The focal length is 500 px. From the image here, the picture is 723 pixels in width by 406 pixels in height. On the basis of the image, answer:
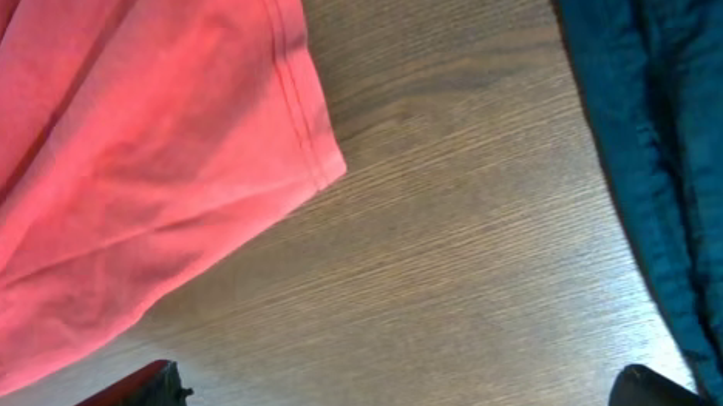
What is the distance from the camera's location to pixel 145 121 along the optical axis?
289 millimetres

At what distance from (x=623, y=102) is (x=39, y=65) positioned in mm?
317

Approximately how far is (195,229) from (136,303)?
63 millimetres

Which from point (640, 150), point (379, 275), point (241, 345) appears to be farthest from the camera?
point (241, 345)

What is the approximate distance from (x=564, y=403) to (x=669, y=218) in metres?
0.124

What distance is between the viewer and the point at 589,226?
261 millimetres

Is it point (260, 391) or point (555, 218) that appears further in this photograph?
point (260, 391)

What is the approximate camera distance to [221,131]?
0.928ft

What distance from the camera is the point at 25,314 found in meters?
0.329

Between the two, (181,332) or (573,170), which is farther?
(181,332)

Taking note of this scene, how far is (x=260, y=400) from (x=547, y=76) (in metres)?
0.261

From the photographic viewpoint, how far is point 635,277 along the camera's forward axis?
0.262 m

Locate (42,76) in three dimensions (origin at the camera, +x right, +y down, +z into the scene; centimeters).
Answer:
(-18.0, -7.2, 29.6)

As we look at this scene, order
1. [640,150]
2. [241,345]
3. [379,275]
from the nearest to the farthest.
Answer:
1. [640,150]
2. [379,275]
3. [241,345]

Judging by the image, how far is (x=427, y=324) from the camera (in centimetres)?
29.2

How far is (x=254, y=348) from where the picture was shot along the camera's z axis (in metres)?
0.318

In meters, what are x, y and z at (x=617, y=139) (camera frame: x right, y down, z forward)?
(0.130, -0.032, 0.244)

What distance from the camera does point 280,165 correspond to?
0.283 metres

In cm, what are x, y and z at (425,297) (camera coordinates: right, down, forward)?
(3.8, 5.5, 28.8)

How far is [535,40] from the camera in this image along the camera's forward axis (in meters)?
0.246

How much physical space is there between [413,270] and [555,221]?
83mm

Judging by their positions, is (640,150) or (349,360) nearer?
(640,150)

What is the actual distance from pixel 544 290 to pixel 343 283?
0.377 feet
